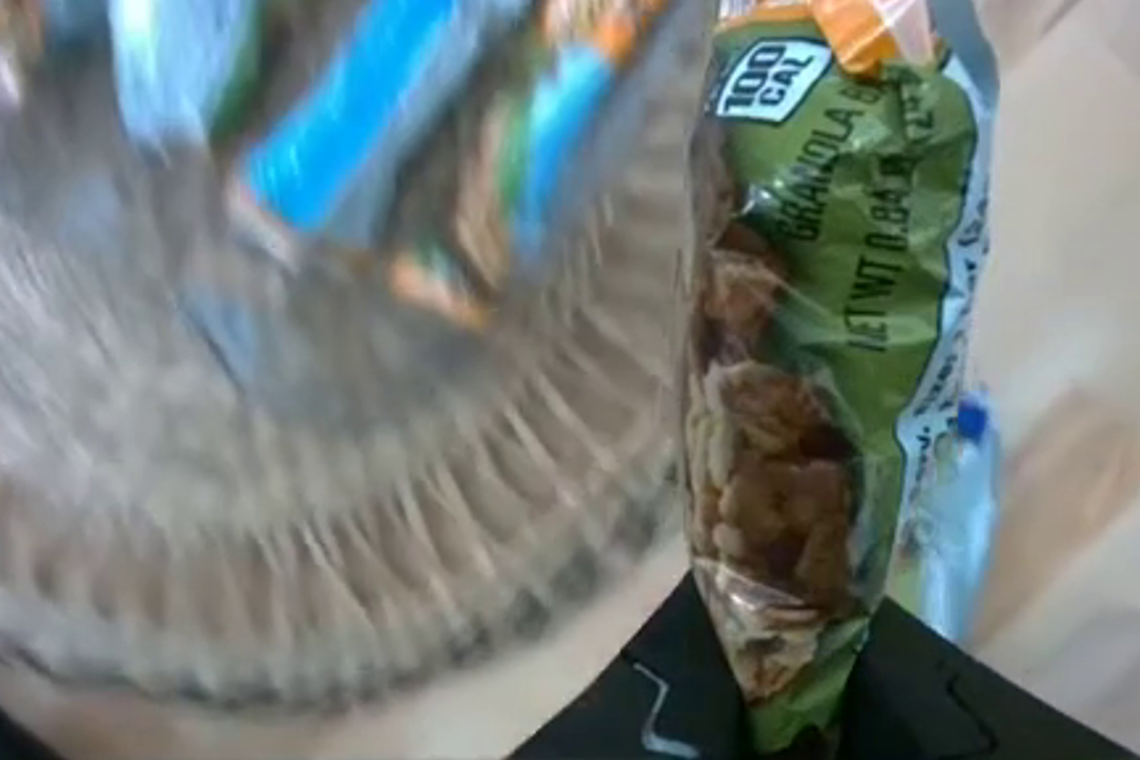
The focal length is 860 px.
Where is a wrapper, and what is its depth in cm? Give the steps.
Location: (832, 286)
Opposite edges: (824, 731), (846, 67)
Span in pixels = √((846 - 824)² + (731 - 67)²) = 664 px
Real span ≈ 5.6 cm
Distance = focal length · real span / span in pixels = 860 · 5.6 / 664 = 7.3 cm
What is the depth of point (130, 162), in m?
0.258
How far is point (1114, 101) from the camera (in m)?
0.271
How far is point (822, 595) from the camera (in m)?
0.073
